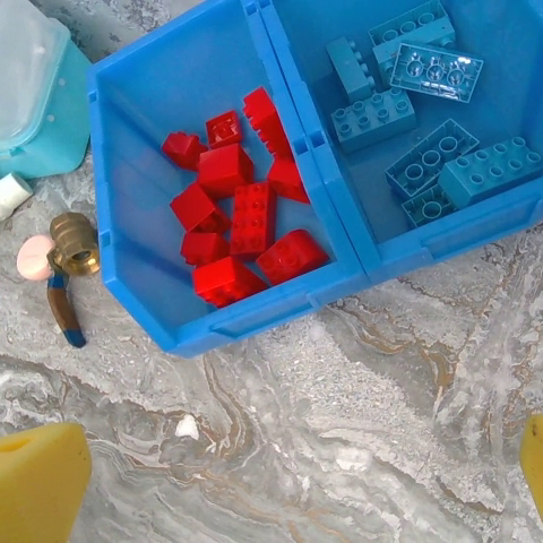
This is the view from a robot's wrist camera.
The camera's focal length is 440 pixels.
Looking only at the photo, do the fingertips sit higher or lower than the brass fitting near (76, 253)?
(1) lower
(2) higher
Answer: 1
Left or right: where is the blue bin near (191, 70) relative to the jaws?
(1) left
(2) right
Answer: 1
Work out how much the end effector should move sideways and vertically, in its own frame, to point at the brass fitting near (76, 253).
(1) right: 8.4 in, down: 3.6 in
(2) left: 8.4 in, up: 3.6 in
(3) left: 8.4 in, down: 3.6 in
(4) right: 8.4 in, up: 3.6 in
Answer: 3
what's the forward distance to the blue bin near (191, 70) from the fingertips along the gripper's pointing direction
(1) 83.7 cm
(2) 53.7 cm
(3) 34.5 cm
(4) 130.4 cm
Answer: 3
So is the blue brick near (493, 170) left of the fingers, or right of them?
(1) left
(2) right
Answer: 2
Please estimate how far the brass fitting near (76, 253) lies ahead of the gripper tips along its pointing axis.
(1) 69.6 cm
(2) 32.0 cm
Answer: 2
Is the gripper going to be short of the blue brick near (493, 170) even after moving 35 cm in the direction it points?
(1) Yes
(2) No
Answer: 2
